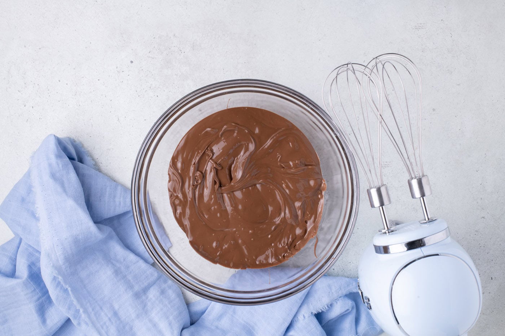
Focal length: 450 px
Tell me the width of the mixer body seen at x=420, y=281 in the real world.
Probably around 4.4 in.

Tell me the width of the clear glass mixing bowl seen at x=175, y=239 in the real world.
Probably around 9.0 in.

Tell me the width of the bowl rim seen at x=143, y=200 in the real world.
Probably around 8.6 in.

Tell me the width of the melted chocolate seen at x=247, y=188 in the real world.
Probably around 6.1 in.

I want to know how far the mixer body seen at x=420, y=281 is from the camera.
That's 15.0 in.

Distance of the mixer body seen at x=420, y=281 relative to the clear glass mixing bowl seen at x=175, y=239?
Around 9.4 in, point to point.

